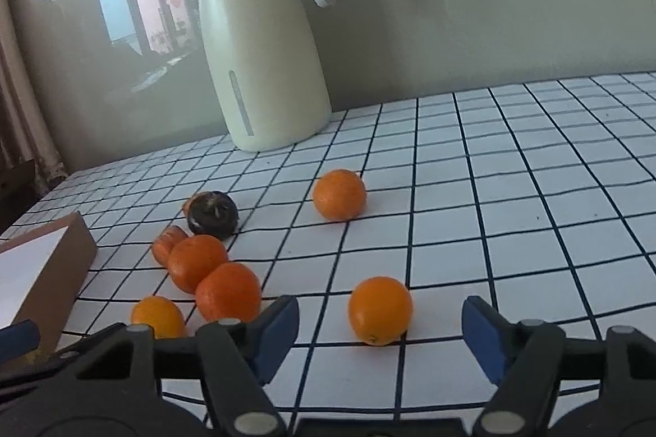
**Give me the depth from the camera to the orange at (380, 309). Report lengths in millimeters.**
189 mm

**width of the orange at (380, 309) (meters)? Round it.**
0.03 m

